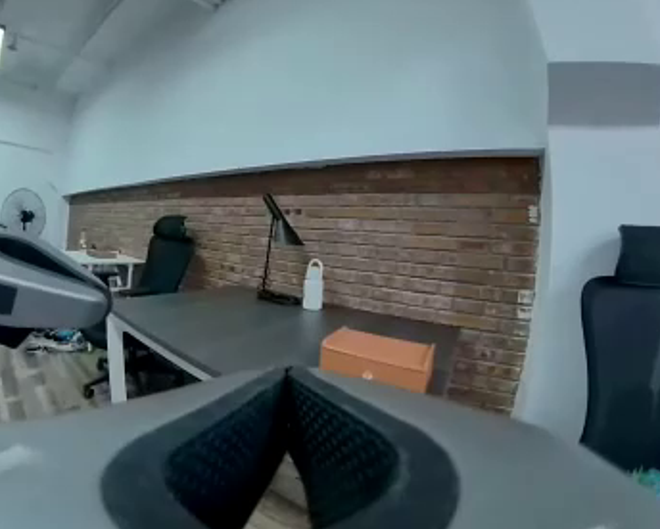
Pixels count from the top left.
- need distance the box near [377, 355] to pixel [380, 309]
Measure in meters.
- 0.683 m or so.
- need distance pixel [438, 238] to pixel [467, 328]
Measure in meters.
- 0.393 m or so.
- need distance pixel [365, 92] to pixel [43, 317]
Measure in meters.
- 1.368 m or so.
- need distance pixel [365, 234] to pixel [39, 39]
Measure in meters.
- 4.748 m or so.
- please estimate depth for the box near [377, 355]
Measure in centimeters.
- That's 67.9 cm.
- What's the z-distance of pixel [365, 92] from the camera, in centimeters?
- 117.5 cm or so.
